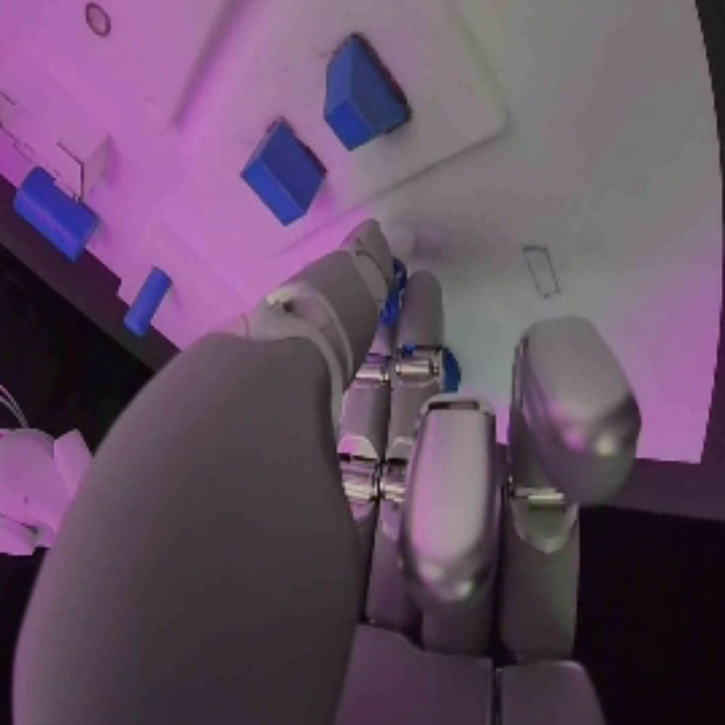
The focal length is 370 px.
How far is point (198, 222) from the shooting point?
176mm

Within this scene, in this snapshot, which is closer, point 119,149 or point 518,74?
point 518,74

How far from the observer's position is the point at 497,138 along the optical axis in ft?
0.31

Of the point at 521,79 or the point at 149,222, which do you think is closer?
the point at 521,79

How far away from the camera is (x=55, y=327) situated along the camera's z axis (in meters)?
0.57

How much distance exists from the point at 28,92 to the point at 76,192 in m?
0.06

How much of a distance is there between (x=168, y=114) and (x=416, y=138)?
0.307ft

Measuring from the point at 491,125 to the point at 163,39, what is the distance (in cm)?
10.2

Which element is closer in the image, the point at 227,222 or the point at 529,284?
the point at 529,284

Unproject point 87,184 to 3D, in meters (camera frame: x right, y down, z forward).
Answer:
(-0.147, -0.084, 0.156)

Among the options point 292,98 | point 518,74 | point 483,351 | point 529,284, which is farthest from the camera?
point 483,351

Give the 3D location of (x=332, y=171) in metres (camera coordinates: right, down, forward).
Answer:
(-0.009, -0.051, 0.115)

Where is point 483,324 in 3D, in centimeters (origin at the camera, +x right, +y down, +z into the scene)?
(5.1, -1.3, 15.1)

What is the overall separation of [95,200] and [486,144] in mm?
241

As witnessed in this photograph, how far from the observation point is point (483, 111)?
8.4 centimetres

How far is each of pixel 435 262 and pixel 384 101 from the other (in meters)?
0.06

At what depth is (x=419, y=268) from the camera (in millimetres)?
142

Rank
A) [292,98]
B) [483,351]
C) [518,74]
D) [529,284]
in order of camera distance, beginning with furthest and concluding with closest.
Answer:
[483,351] > [529,284] > [292,98] > [518,74]

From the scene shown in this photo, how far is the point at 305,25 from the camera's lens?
8.0 centimetres

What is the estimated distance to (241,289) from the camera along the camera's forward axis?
0.21m

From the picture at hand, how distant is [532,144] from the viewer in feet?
0.30

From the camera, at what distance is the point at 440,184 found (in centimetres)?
11.1

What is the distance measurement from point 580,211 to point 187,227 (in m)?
0.18
